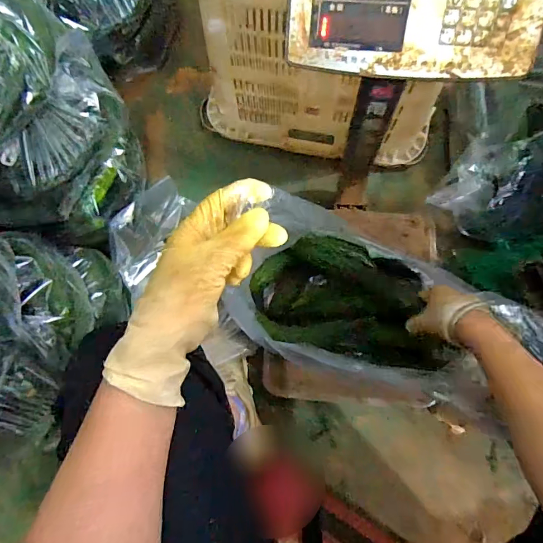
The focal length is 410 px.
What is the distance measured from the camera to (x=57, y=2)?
677 millimetres

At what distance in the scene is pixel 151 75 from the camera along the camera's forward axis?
901 millimetres

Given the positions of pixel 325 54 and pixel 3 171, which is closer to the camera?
pixel 325 54

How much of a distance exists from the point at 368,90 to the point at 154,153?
0.526 m

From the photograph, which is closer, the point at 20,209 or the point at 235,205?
the point at 235,205

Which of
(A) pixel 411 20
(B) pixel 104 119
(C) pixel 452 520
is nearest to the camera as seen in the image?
(A) pixel 411 20

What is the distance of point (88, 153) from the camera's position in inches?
26.03

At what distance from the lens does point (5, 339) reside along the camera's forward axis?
48.7 cm

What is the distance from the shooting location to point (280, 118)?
0.788 metres

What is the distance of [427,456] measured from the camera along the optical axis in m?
0.773

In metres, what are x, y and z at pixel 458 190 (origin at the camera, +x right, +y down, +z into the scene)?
(0.336, -0.149, 0.728)

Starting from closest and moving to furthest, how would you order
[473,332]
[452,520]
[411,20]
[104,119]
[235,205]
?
1. [235,205]
2. [411,20]
3. [473,332]
4. [104,119]
5. [452,520]

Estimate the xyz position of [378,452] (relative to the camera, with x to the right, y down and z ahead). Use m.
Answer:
(0.198, 0.332, 0.778)

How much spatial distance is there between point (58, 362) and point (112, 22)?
0.614m

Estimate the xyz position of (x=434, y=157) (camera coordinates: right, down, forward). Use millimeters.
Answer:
(347, -245, 855)

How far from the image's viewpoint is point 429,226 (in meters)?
0.742

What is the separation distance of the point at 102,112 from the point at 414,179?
622 millimetres

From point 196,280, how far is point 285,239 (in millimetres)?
96

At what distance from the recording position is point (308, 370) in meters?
0.702

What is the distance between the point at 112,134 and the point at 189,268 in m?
0.522

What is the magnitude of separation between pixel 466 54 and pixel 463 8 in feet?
0.135

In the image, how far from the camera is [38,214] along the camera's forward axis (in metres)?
0.659
